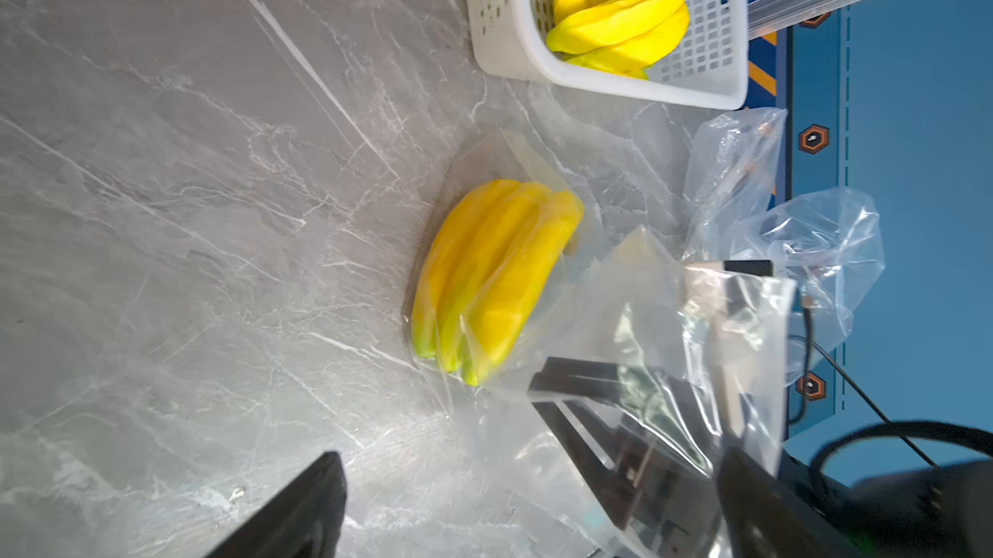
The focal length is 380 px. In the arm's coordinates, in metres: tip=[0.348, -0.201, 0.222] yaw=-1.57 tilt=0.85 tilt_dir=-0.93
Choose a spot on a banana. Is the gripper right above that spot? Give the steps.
Banana: at (640, 9)
Where the gripper would land: (319, 336)
Gap right in the picture ≈ 0.227 m
Gap up in the picture ≈ 0.247 m
Picture right, in the arm's axes = (cos(yaw), sin(yaw)) = (cos(-1.57), sin(-1.57)) = (0.001, -1.000)
Picture up, in the arm's axes = (-sin(yaw), cos(yaw)) = (1.000, 0.001)
Move = gap right × picture right + gap up × picture up = 0.227 × (0.001, -1.000) + 0.247 × (1.000, 0.001) = (0.247, -0.227) m
Goal = tip + move = (0.348, -0.201) + (0.247, -0.227) = (0.595, -0.428) m
Distance to move = √(0.247² + (-0.227)²) = 0.335 m
Lined up (within 0.02 m)? 0.335 ≥ 0.02, so no
